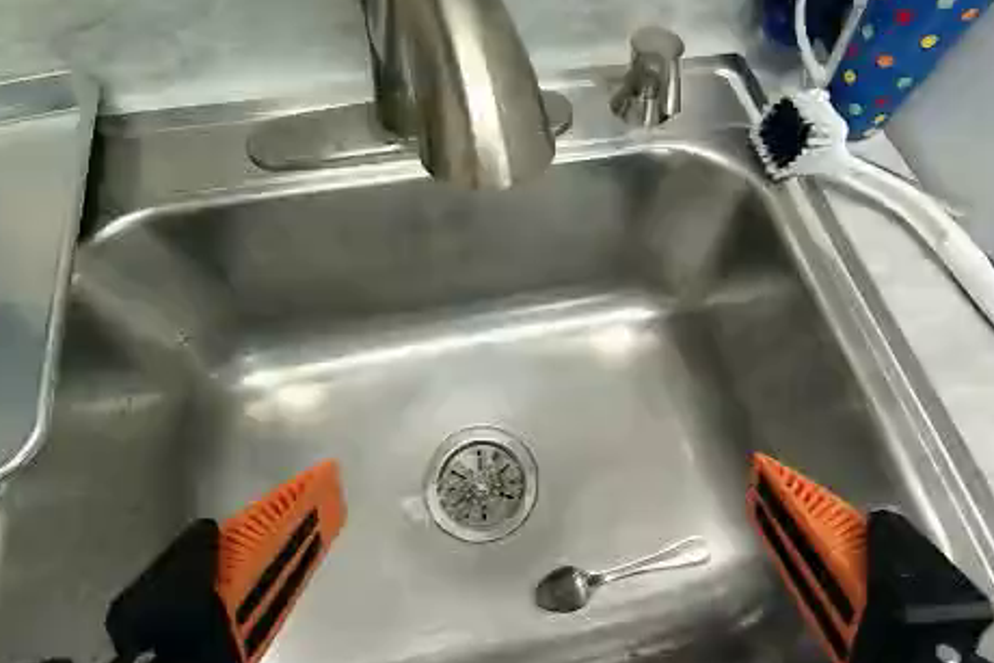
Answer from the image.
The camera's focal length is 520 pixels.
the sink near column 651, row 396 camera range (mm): 558
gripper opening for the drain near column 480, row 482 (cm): 11.0
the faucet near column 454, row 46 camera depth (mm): 178
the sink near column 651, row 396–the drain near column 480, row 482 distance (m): 0.202
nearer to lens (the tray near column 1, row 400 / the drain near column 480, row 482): tray
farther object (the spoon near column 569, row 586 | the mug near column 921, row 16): spoon
